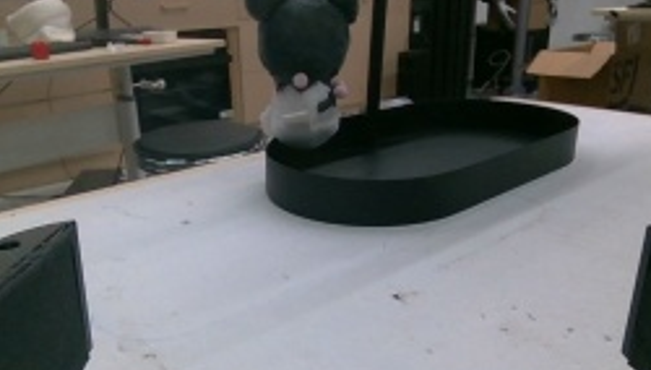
Of the spot at pixel [19, 1] and the spot at pixel [352, 118], the one farther from the camera is the spot at pixel [19, 1].
The camera is separated from the spot at pixel [212, 347] by 0.22 m.
Ranking the spot at pixel [71, 76] and the spot at pixel [144, 230] by depth, the farther comes out as the spot at pixel [71, 76].
The actual distance between the spot at pixel [235, 37] and the spot at pixel [144, 230] is close to 2.58 m.
Of the spot at pixel [6, 97] and the spot at pixel [235, 37], the one farther from the camera is the spot at pixel [235, 37].
